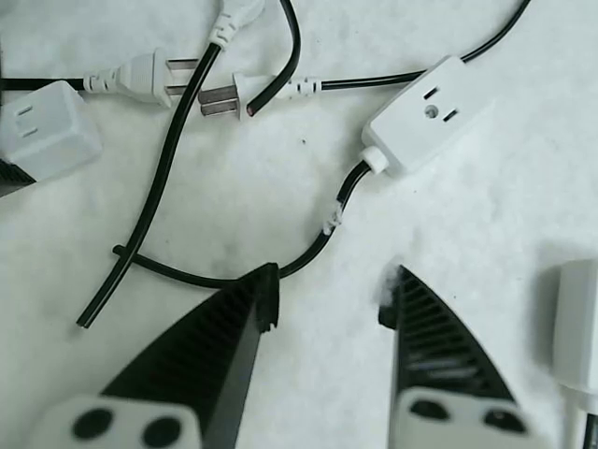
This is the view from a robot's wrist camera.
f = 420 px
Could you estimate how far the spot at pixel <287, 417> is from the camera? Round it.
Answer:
The depth is 17 centimeters.
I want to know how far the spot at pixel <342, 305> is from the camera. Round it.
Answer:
Its depth is about 17 centimeters.
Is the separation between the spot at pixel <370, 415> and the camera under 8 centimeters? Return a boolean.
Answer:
False
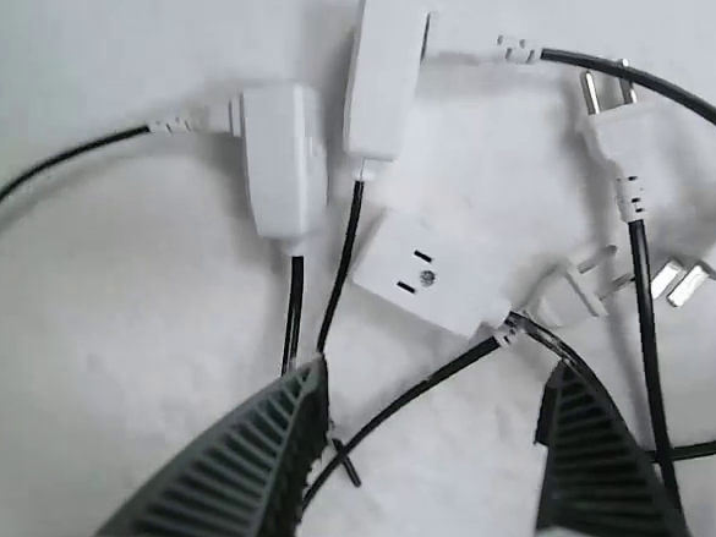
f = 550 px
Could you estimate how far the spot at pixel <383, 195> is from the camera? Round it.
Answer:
The depth is 20 centimeters.
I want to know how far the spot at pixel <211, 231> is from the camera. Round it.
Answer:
Its depth is about 21 centimeters.
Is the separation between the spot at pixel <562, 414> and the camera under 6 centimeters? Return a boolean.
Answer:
False
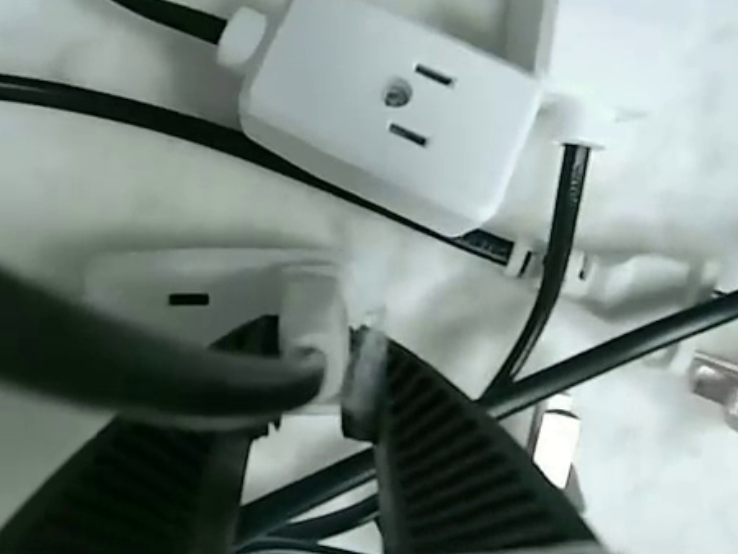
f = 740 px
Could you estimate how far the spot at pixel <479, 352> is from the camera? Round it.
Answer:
The depth is 15 centimeters.
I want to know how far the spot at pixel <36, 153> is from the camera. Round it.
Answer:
Its depth is about 14 centimeters.
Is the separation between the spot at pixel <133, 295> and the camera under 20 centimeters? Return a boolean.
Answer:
True
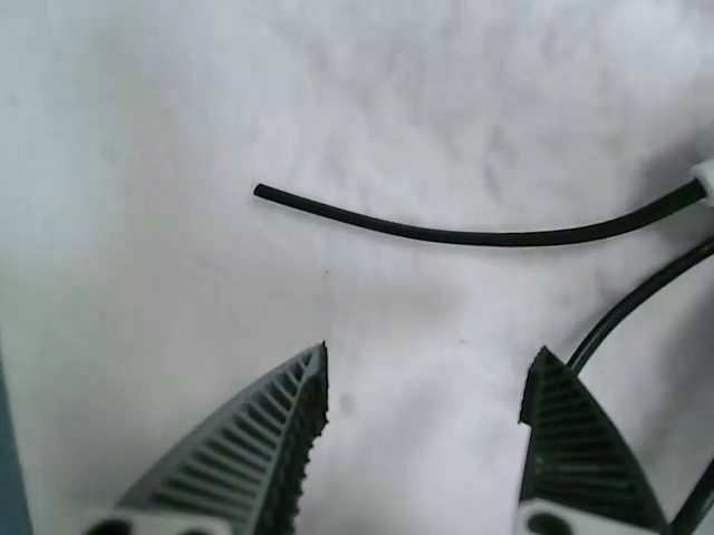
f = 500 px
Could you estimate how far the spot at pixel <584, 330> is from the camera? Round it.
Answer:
The depth is 14 centimeters.
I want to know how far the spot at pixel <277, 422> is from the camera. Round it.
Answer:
Its depth is about 10 centimeters.
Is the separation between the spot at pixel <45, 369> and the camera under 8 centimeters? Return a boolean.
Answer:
False
